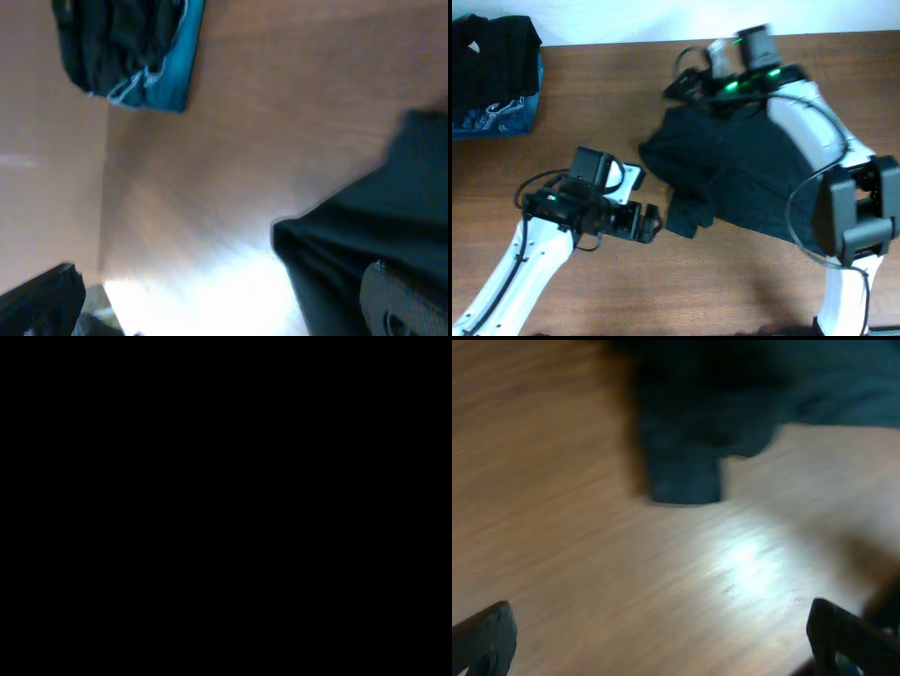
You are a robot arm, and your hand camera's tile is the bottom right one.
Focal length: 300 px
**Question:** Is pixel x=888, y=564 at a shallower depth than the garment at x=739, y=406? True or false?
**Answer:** False

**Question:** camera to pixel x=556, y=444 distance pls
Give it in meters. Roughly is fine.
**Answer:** 0.19 meters

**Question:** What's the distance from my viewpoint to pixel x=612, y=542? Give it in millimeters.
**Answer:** 208 millimeters

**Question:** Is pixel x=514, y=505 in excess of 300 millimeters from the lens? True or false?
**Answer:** False

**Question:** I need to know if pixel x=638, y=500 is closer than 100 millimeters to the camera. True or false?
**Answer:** False

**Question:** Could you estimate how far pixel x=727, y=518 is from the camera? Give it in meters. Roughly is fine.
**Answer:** 0.25 meters

